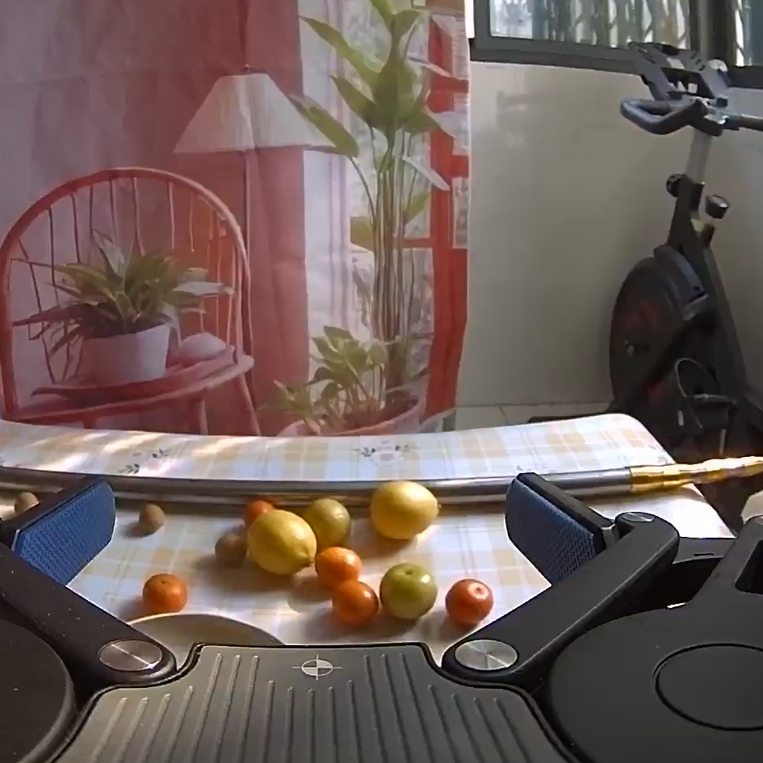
If you covered the half of the photo that doesn't show the part of the pale plate near (196, 627), which half would stay visible, right or left?
(A) right
(B) left
Answer: B
To drag the pale plate near (196, 627) away from the centre of the photo, which way should it be pulled, right or left?
(A) right
(B) left
Answer: B
